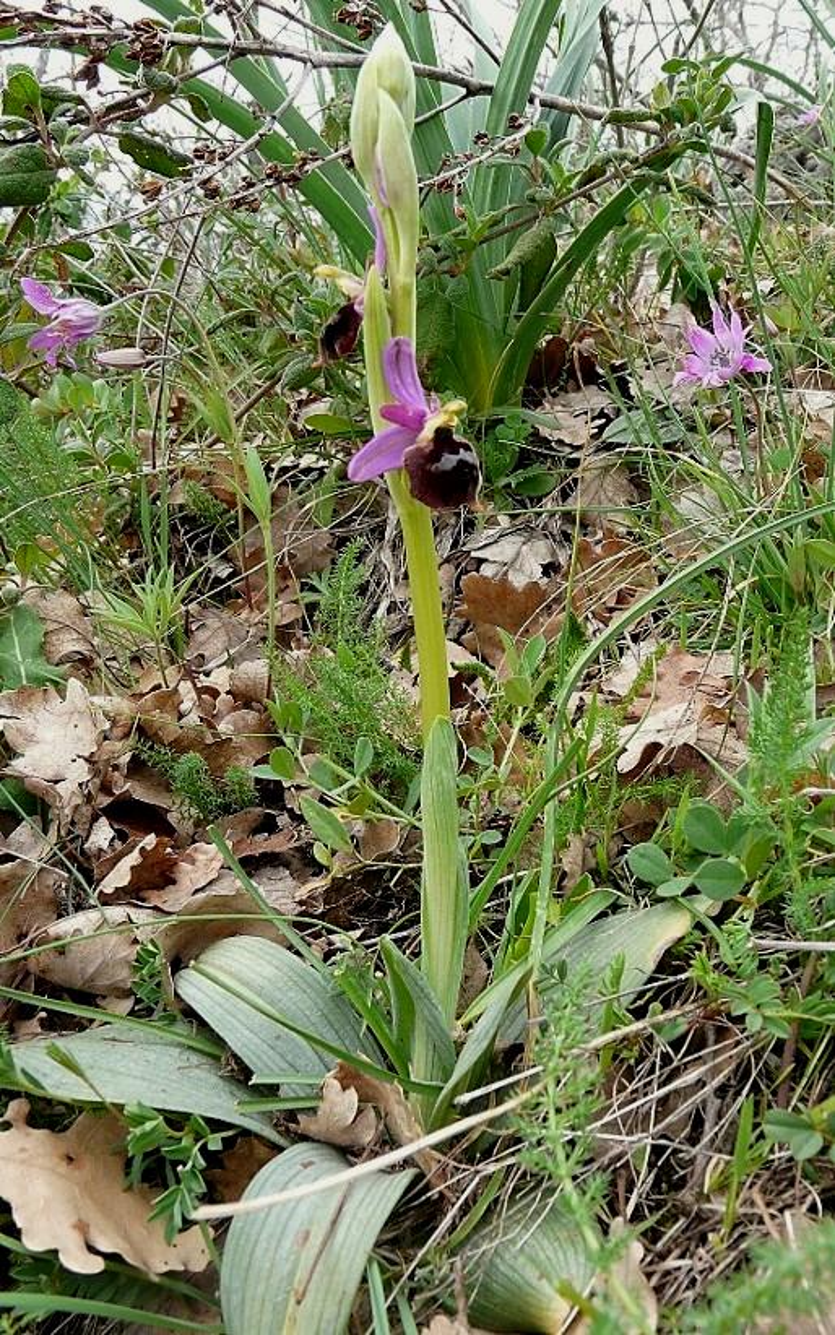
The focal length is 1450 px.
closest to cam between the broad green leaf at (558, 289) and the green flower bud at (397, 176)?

Looking at the broad green leaf at (558, 289) and the green flower bud at (397, 176), the camera sits closer to the green flower bud.

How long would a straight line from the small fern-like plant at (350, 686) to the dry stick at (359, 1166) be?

Measured in 3D, the distance from the small fern-like plant at (350, 686) to the dry stick at (359, 1166) is 5.7 in.

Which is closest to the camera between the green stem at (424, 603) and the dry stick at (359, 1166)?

Of the two, the green stem at (424, 603) and the dry stick at (359, 1166), the one nearest the camera is the dry stick.

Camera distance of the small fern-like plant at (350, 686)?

The small fern-like plant at (350, 686) lies at roughly 13.9 in from the camera.

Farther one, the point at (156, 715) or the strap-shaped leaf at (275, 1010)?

Comparing how far the point at (156, 715) and the strap-shaped leaf at (275, 1010) are from the camera, the farther is the point at (156, 715).

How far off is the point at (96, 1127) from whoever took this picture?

Measured from the camera, the point at (96, 1127) is 10.7 in away.

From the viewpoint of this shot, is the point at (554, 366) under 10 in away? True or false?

False.

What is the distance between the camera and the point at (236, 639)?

The depth of the point at (236, 639) is 18.1 in.

